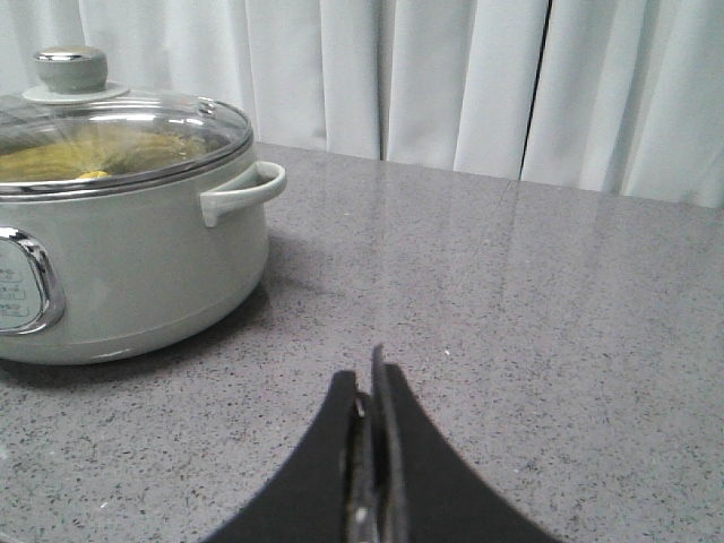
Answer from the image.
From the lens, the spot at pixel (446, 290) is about 0.50 metres away.
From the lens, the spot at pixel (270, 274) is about 0.52 metres away.
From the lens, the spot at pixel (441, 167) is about 0.80 metres away.
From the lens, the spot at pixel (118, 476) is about 0.31 metres away.
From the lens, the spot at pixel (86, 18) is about 0.91 metres away.
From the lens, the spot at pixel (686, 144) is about 0.67 metres away.
